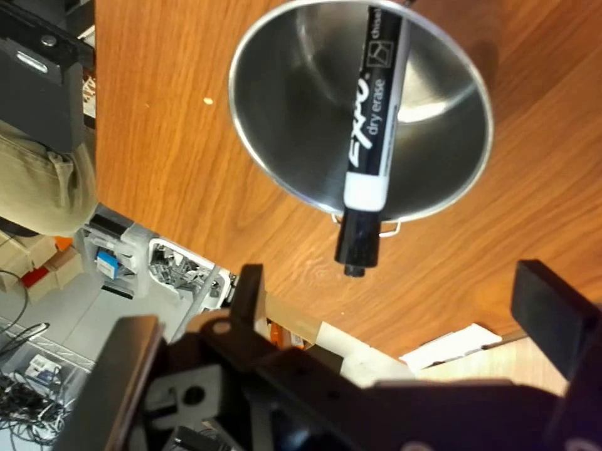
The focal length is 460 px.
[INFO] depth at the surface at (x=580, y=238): 249 mm
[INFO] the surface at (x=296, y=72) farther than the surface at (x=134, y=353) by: 118 mm
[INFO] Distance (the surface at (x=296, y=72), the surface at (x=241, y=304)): 131 mm
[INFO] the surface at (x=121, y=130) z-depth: 325 mm
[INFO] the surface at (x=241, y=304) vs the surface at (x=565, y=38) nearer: The surface at (x=241, y=304)
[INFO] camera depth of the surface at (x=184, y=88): 272 mm
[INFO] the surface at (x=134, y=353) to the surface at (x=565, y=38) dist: 187 mm
